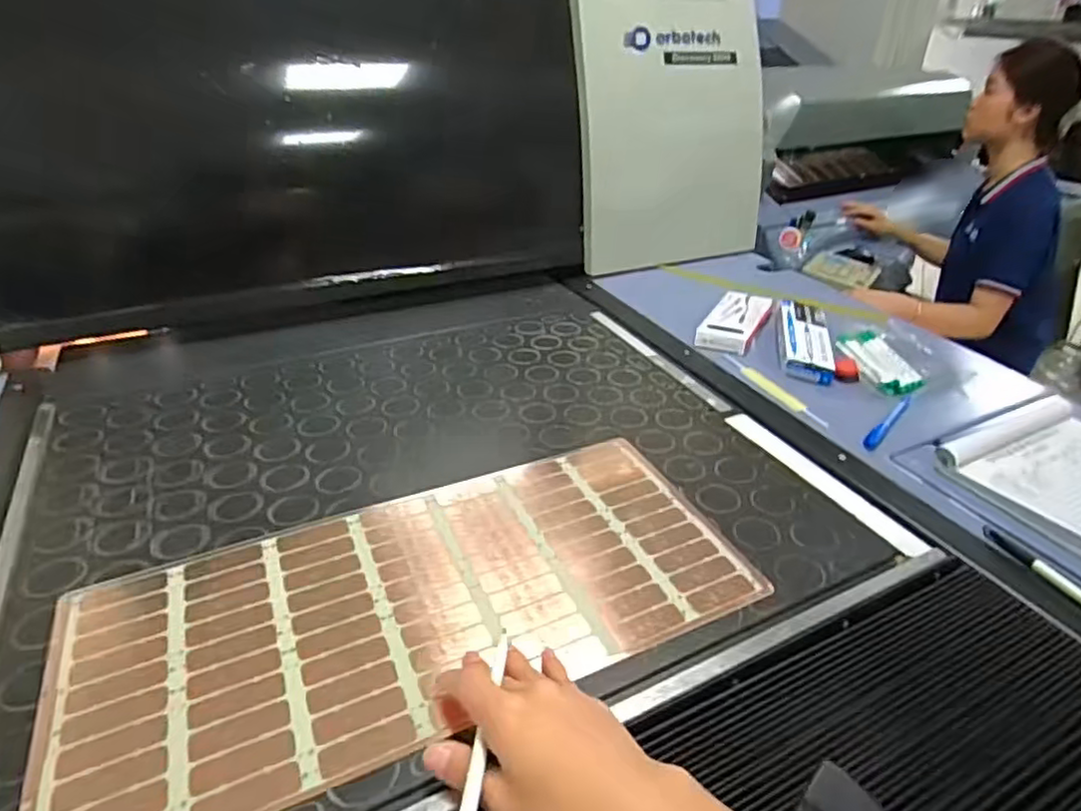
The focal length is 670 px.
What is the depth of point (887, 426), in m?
0.753
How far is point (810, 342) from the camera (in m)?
0.923
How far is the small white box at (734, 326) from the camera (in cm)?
97.2
